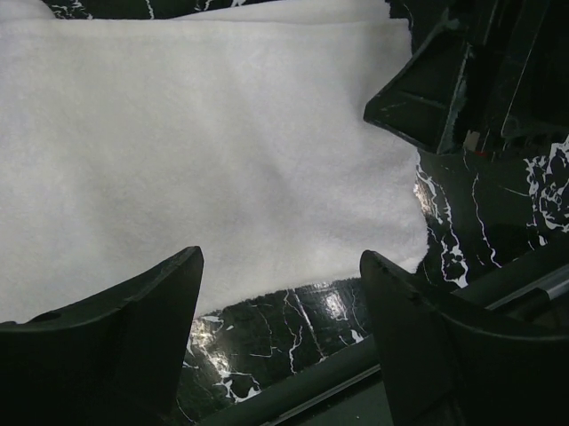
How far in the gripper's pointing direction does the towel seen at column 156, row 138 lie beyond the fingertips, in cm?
10.5 cm
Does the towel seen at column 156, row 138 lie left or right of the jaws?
Left
